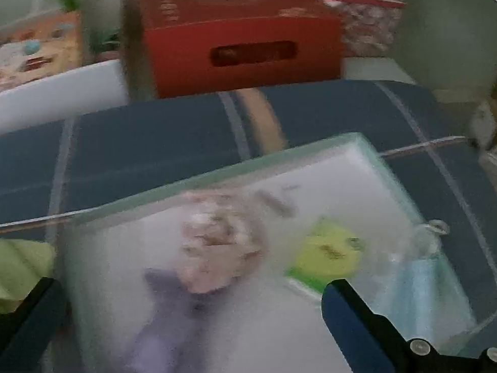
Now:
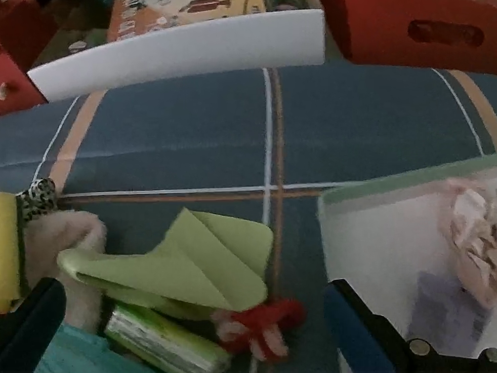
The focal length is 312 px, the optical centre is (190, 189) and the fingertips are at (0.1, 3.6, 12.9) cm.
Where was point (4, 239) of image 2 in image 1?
out of view
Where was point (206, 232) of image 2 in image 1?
[12, 253]
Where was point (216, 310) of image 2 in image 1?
[16, 305]
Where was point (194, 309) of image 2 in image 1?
[5, 306]
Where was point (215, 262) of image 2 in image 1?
[11, 272]
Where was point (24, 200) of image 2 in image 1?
out of view
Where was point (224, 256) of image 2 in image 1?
[18, 268]
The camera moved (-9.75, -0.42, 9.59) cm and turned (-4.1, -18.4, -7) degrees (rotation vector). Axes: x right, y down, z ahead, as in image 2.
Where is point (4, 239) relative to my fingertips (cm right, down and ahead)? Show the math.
In image 1: out of view, so can't triangulate
Depth by eye ≈ 17.5 cm
Right of the camera ≈ -12.1 cm
Down from the camera ≈ 3.3 cm
Offset = (right, down, depth) − fingertips = (-12.1, 3.3, 17.5) − (0.1, 3.6, 12.9) = (-12.2, -0.3, 4.6) cm
Between the fingers? no
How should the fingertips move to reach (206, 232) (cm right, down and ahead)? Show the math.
In image 1: (12, 253)
Lens distortion: too large to triangulate
Depth by eye ≈ 21.3 cm
Right of the camera = (x − centre x) × depth / focal length = (206 − 190) × 21.3 / 312 = 1.1 cm
Down from the camera = (y − centre y) × depth / focal length = (232 − 189) × 21.3 / 312 = 2.9 cm
Offset = (right, down, depth) − fingertips = (1.1, 2.9, 21.3) − (0.1, 3.6, 12.9) = (1.0, -0.7, 8.4) cm
Between the fingers? no
